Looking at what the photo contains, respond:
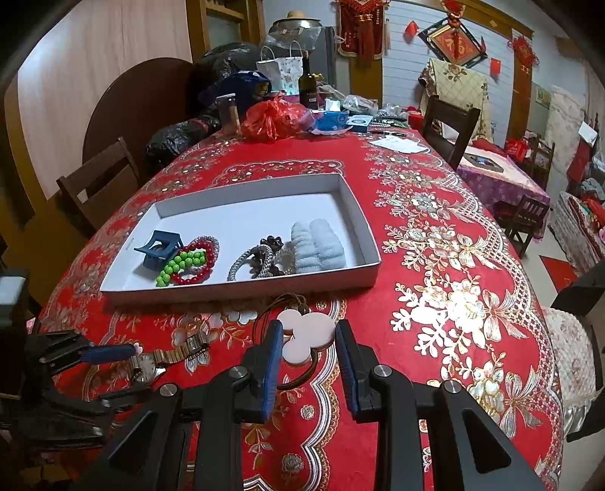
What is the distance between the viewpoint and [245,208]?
355 mm

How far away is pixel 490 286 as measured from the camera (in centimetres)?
21.5

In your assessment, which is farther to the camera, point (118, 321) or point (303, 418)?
point (118, 321)

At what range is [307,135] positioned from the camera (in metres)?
0.667

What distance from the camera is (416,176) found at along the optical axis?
0.413 m

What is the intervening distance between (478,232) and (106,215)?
113.9cm

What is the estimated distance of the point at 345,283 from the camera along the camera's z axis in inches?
8.74

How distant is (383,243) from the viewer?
0.278 m

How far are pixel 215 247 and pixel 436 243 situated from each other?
0.285m

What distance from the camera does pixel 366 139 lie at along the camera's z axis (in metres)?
0.610

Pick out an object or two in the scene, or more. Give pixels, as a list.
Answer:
- white pendant necklace (306,335)

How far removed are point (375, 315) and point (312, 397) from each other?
9.5 cm

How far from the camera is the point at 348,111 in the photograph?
0.803 meters

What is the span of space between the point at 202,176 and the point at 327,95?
2.354ft

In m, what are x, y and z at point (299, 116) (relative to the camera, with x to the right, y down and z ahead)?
(-0.015, -0.493, 0.643)

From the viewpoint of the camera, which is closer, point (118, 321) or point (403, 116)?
point (118, 321)

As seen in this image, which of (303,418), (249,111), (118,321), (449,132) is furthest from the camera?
(449,132)

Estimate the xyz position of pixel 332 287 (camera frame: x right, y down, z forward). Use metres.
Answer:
(0.028, 0.019, 0.225)
